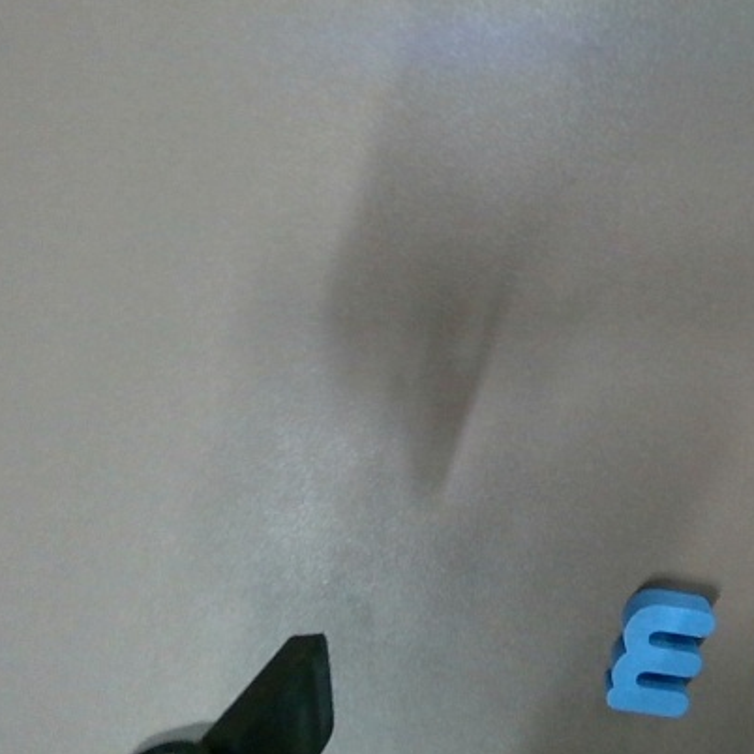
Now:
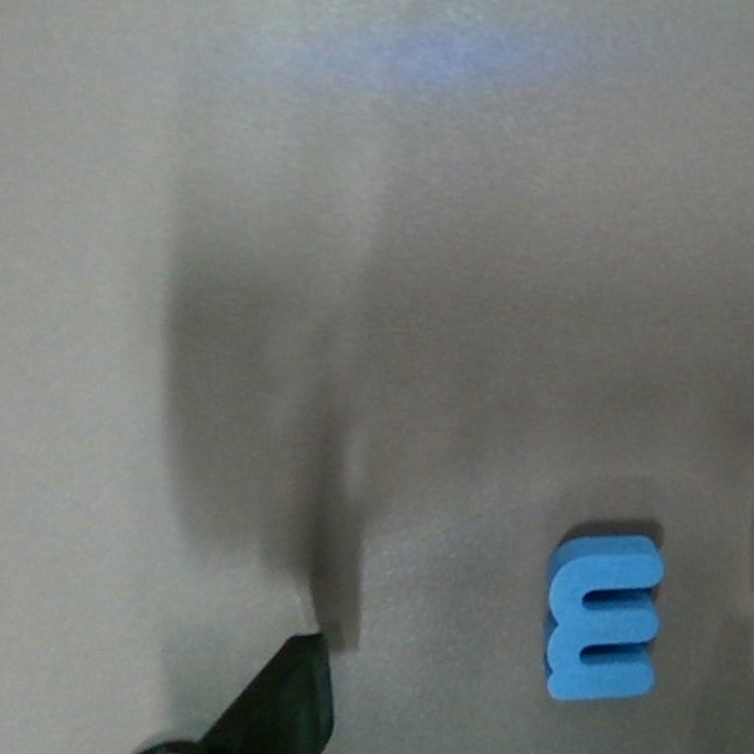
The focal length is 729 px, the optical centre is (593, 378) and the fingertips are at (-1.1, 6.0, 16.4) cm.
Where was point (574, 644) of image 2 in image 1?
[635, 668]
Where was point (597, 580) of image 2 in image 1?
[663, 624]
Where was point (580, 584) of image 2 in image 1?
[649, 625]
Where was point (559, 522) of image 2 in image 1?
[638, 568]
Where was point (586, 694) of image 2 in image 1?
[635, 708]
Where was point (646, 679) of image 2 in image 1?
[684, 704]
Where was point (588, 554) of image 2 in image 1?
[658, 603]
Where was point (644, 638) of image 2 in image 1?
[689, 674]
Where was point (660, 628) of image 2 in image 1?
[699, 668]
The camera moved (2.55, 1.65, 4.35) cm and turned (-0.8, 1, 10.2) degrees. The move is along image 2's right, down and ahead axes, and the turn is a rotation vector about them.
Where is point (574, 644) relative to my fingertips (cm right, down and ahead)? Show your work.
Match in image 1: (635, 668)
Lens distortion: small
With the camera's turn undone = (635, 668) rotated by (0.8, -1, -10.2) degrees = (672, 645)
Disparity in x = 672 - 574 = 98 px
Pixels from centre = 672 - 593 = 79 px
Depth = (focal length × move right - pixels from centre × move ahead) / disparity = (729 × 2.55 - 79 × 4.35) / 98 = (1858.95 - 343.65) / 98 = 1515.3 / 98 = 15.5 cm
Right of the camera = (x - centre x) × depth / focal length = (574 - 593) × 15.5 / 729 = -0.4 cm
Down from the camera = (y - centre y) × depth / focal length = (644 - 378) × 15.5 / 729 = 5.7 cm
Offset = (right, down, depth) - fingertips = (-0.4, 5.7, 15.5) - (-1.1, 6.0, 16.4) = (0.7, -0.3, -0.9) cm
If I closed now, would that point be between the fingertips? yes
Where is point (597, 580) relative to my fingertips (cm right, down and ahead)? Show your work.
Match in image 1: (663, 624)
Lens distortion: small
With the camera's turn undone = (663, 624) rotated by (0.8, -1, -10.2) degrees = (691, 597)
Disparity in x = 691 - 597 = 94 px
Pixels from centre = 691 - 593 = 98 px
Depth = (focal length × move right - pixels from centre × move ahead) / disparity = (729 × 2.55 - 98 × 4.35) / 94 = (1858.95 - 426.3) / 94 = 1432.65 / 94 = 15.2 cm
Right of the camera = (x - centre x) × depth / focal length = (597 - 593) × 15.2 / 729 = 0.1 cm
Down from the camera = (y - centre y) × depth / focal length = (580 - 378) × 15.2 / 729 = 4.2 cm
Offset = (right, down, depth) - fingertips = (0.1, 4.2, 15.2) - (-1.1, 6.0, 16.4) = (1.2, -1.8, -1.2) cm
If I closed now, would that point be between the fingertips? no
